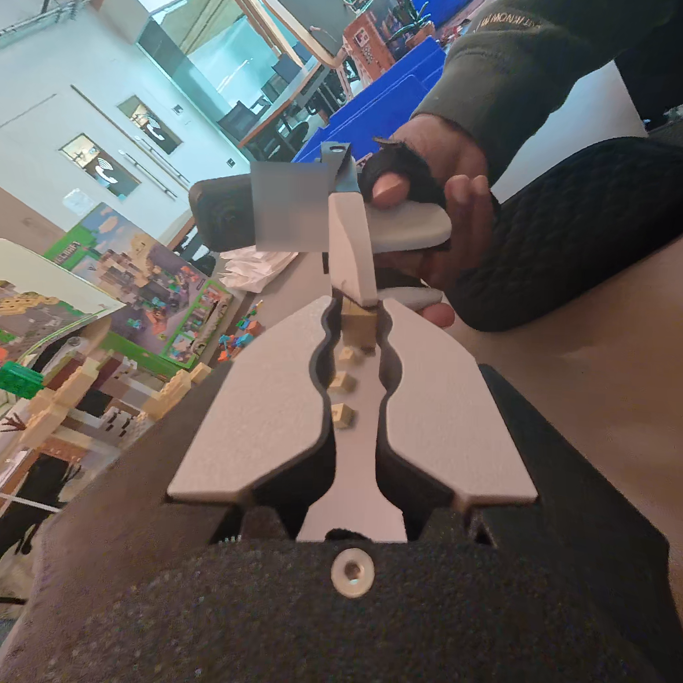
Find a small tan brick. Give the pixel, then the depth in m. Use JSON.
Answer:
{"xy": [359, 326], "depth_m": 0.132}

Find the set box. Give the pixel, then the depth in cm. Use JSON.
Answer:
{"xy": [157, 285], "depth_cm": 64.0}

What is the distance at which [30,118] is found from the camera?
4.152 m

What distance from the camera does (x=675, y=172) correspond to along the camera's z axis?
0.210 meters

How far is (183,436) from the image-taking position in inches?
2.97

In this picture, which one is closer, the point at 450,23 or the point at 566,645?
the point at 566,645

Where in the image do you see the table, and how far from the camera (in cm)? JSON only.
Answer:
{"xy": [600, 409], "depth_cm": 18.5}

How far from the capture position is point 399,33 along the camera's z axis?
2.804ft

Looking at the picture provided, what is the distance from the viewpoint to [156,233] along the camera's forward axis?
5060mm

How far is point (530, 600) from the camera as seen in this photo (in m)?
0.047

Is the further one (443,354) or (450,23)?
(450,23)

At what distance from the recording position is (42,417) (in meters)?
0.292

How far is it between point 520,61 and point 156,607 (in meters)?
0.293

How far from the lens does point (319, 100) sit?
3.719 meters

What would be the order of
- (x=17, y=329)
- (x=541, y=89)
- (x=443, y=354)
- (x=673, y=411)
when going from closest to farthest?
(x=443, y=354) → (x=673, y=411) → (x=541, y=89) → (x=17, y=329)

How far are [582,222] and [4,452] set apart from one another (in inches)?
23.04

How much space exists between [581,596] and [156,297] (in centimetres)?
69.3

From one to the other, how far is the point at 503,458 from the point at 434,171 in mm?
193

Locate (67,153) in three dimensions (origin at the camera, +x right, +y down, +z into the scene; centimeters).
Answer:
(-330.9, -231.0, 440.2)

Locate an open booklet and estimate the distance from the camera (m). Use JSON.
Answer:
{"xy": [6, 308], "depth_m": 0.422}

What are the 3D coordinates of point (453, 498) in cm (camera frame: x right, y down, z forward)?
(2.0, 2.8, 6.4)
